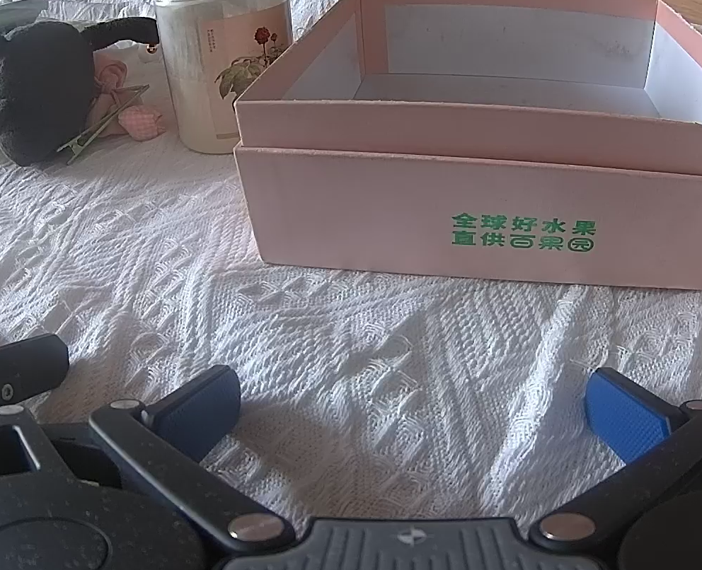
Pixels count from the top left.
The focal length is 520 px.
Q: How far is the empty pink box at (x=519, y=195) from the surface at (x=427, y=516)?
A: The 3D distance between the empty pink box at (x=519, y=195) and the surface at (x=427, y=516) comes to 10.1 cm.
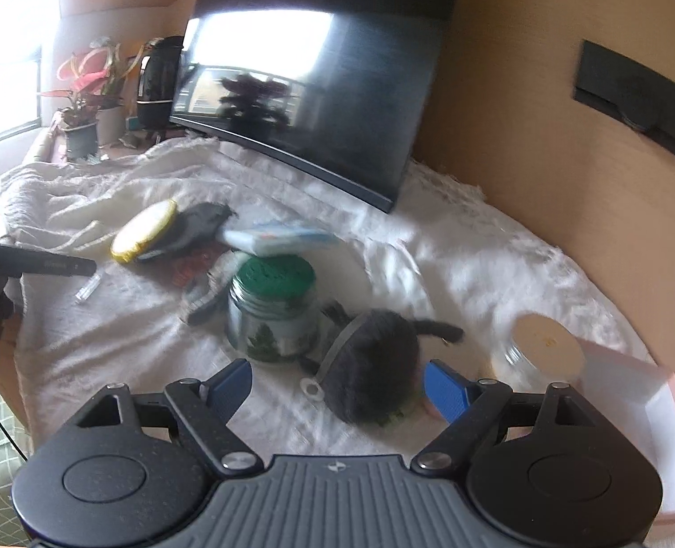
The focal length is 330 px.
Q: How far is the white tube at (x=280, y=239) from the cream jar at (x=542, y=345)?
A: The 3D distance between the white tube at (x=280, y=239) and the cream jar at (x=542, y=345) comes to 22.7 cm.
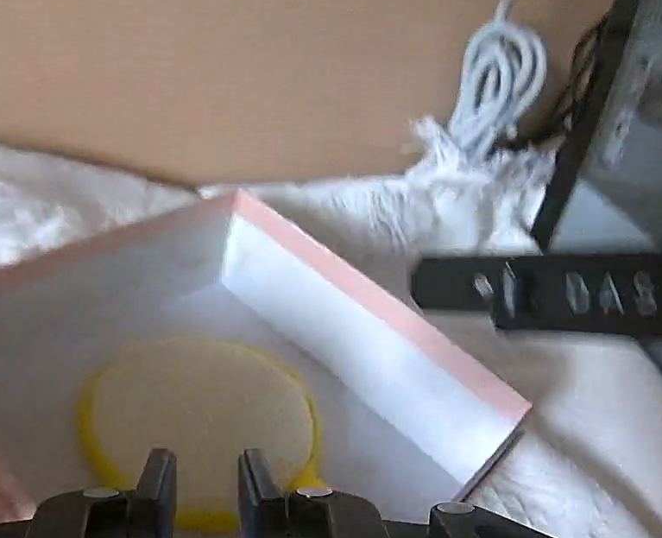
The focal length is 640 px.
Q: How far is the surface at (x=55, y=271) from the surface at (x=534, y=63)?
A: The 3D distance between the surface at (x=55, y=271) and the surface at (x=534, y=63) comes to 30.7 cm.
